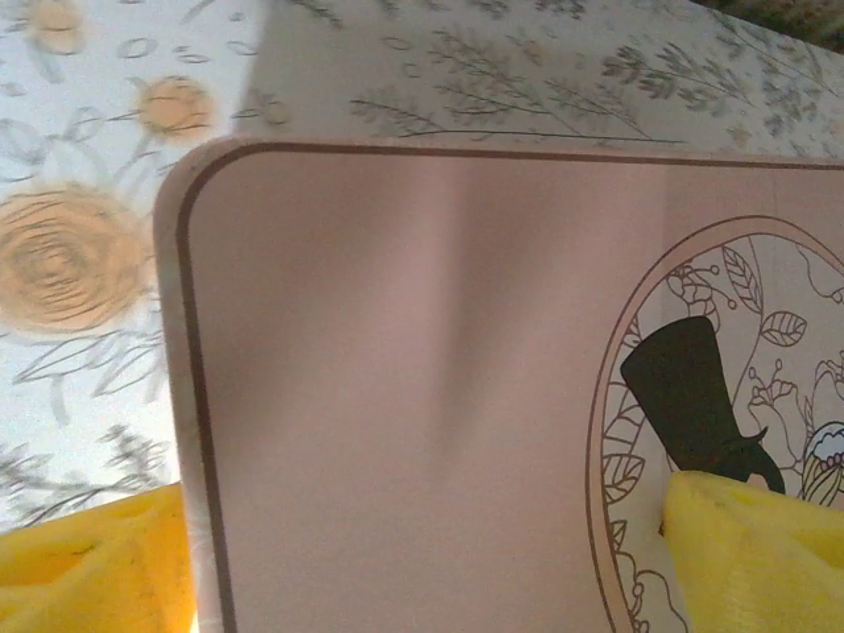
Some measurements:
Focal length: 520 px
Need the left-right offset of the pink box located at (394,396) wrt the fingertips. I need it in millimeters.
6 millimeters left
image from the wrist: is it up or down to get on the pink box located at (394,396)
up
